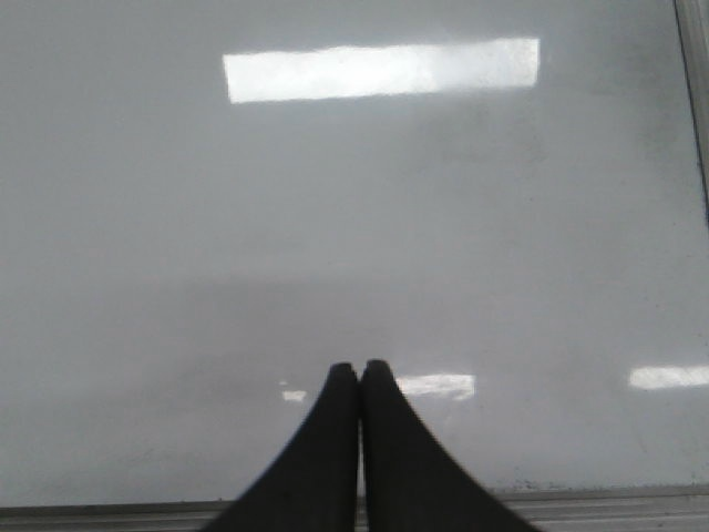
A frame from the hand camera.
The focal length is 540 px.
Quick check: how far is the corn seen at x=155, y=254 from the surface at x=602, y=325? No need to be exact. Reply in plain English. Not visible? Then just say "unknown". unknown
